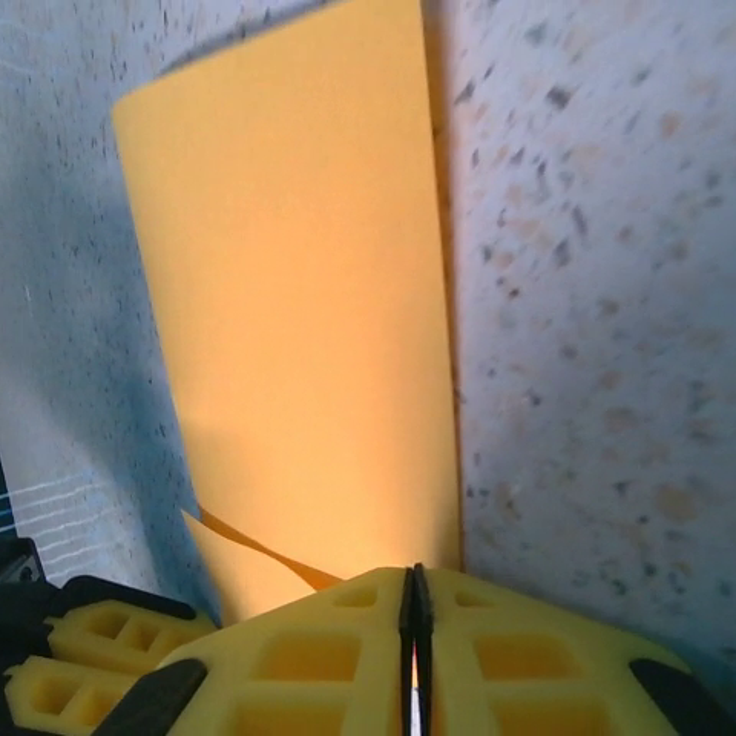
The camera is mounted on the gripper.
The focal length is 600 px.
1. How far the fingers are from the paper @ column 276, row 160?
Approximately 7.6 centimetres
